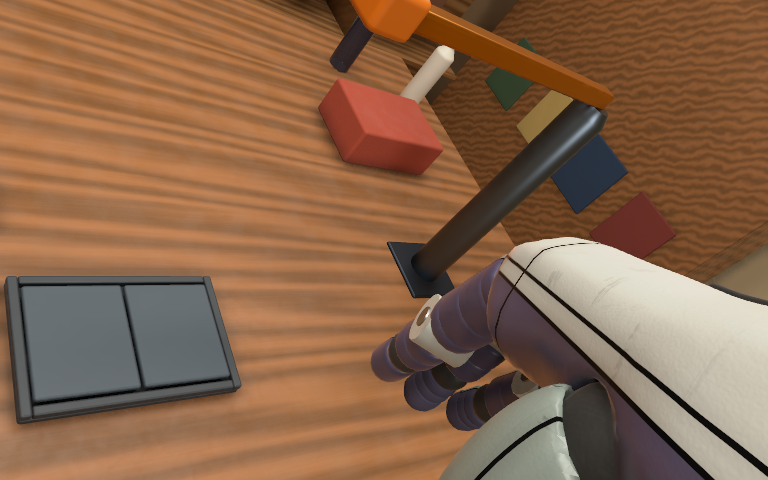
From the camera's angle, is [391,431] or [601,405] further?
[391,431]

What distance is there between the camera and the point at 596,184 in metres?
2.448

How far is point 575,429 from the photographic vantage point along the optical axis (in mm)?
78

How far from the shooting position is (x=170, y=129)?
1.044 m

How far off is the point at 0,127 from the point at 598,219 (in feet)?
7.126

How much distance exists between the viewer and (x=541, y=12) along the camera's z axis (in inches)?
105.99

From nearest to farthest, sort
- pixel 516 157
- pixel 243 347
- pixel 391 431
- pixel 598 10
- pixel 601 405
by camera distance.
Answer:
pixel 601 405 < pixel 243 347 < pixel 391 431 < pixel 516 157 < pixel 598 10

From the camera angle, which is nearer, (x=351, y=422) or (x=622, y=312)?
(x=622, y=312)

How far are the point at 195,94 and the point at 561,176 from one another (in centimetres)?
183.4

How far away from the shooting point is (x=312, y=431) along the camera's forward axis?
2.724ft

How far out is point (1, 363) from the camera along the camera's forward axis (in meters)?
0.648

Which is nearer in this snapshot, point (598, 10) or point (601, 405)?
point (601, 405)

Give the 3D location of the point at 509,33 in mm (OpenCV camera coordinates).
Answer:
(610, -1004, 2819)

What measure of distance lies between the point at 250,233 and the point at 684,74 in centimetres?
194.2

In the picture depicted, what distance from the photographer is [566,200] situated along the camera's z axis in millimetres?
2557

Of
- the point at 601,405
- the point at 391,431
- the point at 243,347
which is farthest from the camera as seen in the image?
the point at 391,431

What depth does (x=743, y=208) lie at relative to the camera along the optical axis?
2.052 metres

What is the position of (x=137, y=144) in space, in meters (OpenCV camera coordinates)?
(-0.414, -0.160, 0.974)

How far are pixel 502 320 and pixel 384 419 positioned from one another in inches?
33.54

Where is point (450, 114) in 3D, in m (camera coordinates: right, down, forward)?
(0.352, -0.665, 3.073)

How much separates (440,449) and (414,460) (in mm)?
64

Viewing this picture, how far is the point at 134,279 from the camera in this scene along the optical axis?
78.7 cm

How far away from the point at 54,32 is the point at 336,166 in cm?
58.0
